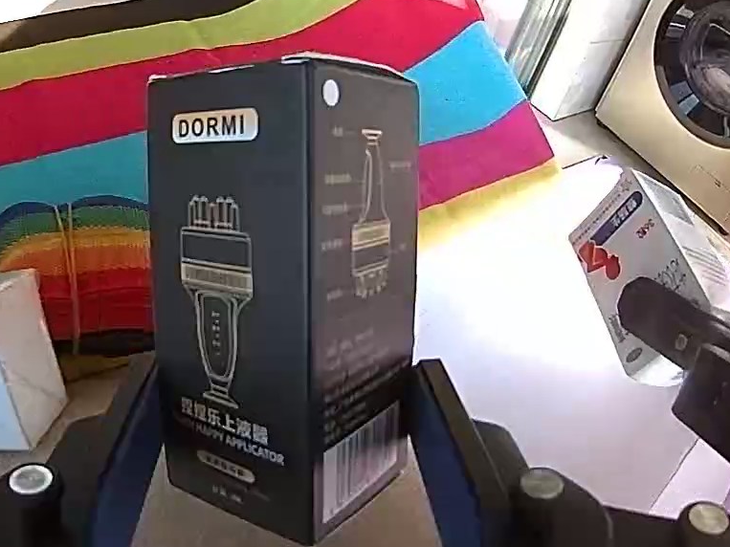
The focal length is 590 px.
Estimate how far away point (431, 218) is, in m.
0.29
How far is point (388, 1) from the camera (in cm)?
39.6
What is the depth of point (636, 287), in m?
0.16
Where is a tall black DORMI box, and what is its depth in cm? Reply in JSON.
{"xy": [281, 299], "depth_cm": 9.3}
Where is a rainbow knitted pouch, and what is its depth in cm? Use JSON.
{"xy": [81, 251], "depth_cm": 18.7}
